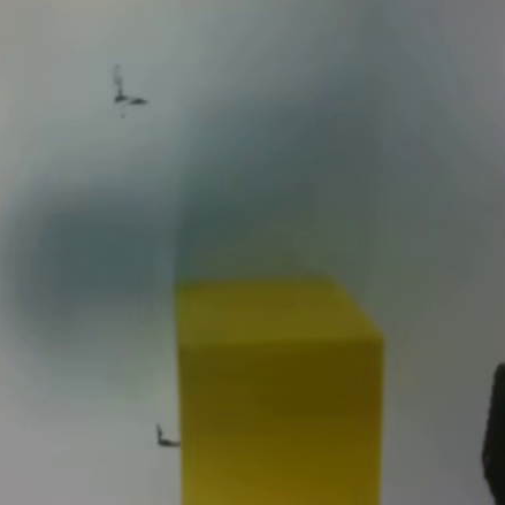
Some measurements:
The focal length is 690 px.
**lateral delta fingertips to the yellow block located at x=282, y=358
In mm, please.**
Right by 11 mm

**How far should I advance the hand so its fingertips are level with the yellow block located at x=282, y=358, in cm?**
0.9 cm

